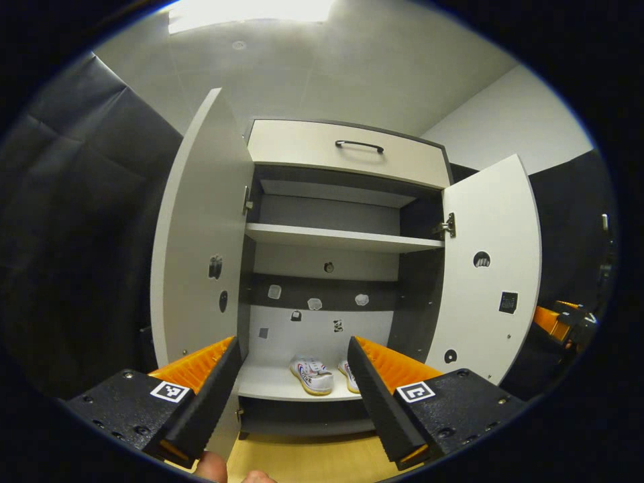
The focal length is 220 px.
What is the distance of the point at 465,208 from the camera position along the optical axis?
38.3cm

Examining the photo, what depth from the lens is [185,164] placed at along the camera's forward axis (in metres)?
0.15

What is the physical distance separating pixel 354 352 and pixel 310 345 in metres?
0.60

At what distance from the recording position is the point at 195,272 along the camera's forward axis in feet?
0.63

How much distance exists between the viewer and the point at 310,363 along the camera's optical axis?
0.54m

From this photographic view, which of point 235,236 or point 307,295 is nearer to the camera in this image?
point 235,236

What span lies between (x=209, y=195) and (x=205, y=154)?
0.05 m

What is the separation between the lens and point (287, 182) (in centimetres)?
54.3

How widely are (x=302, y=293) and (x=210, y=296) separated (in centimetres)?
44.8

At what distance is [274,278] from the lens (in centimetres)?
66.2

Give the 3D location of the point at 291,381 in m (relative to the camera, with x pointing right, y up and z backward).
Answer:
(-0.071, -0.442, -0.474)

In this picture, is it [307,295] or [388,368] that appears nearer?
[388,368]

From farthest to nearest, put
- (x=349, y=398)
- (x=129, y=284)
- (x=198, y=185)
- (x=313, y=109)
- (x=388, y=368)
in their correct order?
1. (x=313, y=109)
2. (x=129, y=284)
3. (x=349, y=398)
4. (x=198, y=185)
5. (x=388, y=368)

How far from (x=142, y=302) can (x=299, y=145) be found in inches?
32.38

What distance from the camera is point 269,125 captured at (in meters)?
0.43

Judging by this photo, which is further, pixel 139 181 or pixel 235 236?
pixel 139 181

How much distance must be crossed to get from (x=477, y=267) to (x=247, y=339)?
26.43 inches

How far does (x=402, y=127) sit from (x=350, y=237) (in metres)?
2.08

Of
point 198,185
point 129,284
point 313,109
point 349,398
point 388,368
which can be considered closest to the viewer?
point 388,368

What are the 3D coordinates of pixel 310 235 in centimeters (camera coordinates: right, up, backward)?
(-2.4, 1.5, -43.7)

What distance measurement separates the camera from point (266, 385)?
16.97 inches

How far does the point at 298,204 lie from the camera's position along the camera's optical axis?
69.3cm

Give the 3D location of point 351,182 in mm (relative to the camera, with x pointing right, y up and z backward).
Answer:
(74, 159, -493)
